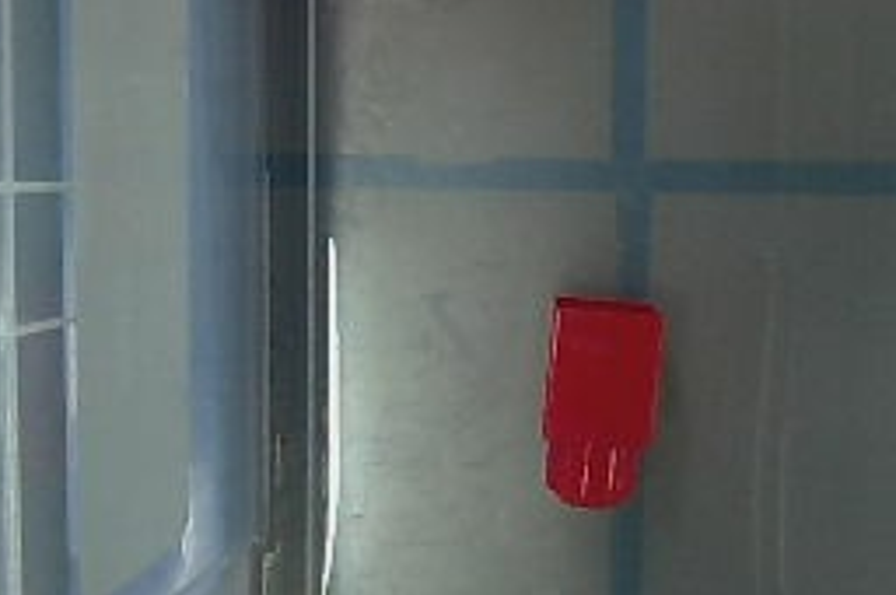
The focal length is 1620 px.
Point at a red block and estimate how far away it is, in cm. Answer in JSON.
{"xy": [603, 376], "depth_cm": 44.3}
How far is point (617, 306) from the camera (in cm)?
45.7
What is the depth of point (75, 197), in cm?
33.4
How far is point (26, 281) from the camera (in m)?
0.316
